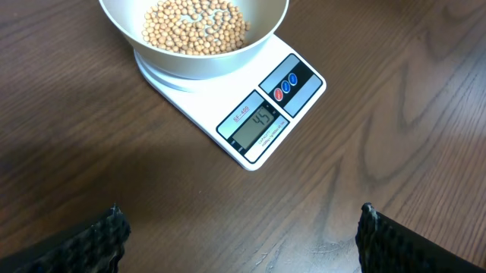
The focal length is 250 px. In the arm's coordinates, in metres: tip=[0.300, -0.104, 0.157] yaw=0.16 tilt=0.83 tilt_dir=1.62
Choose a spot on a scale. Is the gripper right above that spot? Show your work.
Scale: pixel (247, 105)
Where the gripper would land: (224, 228)
Offset right in the picture ≈ 0.019 m
Offset up in the picture ≈ 0.128 m
Picture right, in the arm's axes = (cos(yaw), sin(yaw)) = (cos(0.16), sin(0.16)) = (0.987, 0.159)
Picture up, in the arm's axes = (-sin(yaw), cos(yaw)) = (-0.159, 0.987)
Move = offset right × picture right + offset up × picture up = 0.019 × (0.987, 0.159) + 0.128 × (-0.159, 0.987) = (-0.002, 0.129) m
New position = tip + move = (0.300, -0.104) + (-0.002, 0.129) = (0.298, 0.025) m
Length of the move = √((-0.002)² + 0.129²) = 0.129 m
Lined up (within 0.02 m)? 0.129 ≥ 0.02, so no
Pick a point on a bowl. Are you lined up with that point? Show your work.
Bowl: pixel (263, 11)
Where the gripper would land: (224, 228)
Offset right in the picture ≈ 0.029 m
Offset up in the picture ≈ 0.212 m
Picture right, in the arm's axes = (cos(yaw), sin(yaw)) = (cos(0.16), sin(0.16)) = (0.987, 0.159)
Picture up, in the arm's axes = (-sin(yaw), cos(yaw)) = (-0.159, 0.987)
Move = offset right × picture right + offset up × picture up = 0.029 × (0.987, 0.159) + 0.212 × (-0.159, 0.987) = (-0.005, 0.214) m
New position = tip + move = (0.300, -0.104) + (-0.005, 0.214) = (0.295, 0.110) m
Length of the move = √((-0.005)² + 0.214²) = 0.214 m
Lined up (within 0.02 m)? 0.214 ≥ 0.02, so no
